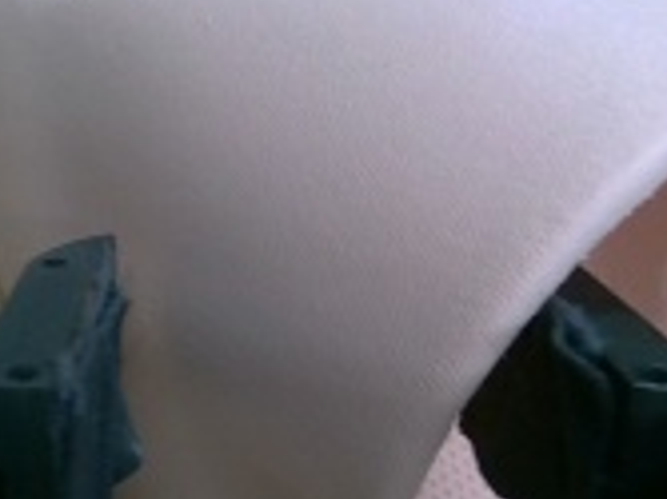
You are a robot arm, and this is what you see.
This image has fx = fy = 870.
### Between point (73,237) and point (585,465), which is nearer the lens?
point (585,465)

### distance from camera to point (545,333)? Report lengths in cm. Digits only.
8.7

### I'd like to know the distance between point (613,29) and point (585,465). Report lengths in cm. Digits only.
4.0

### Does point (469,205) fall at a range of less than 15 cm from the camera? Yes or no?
yes

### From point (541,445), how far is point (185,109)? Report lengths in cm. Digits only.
5.0

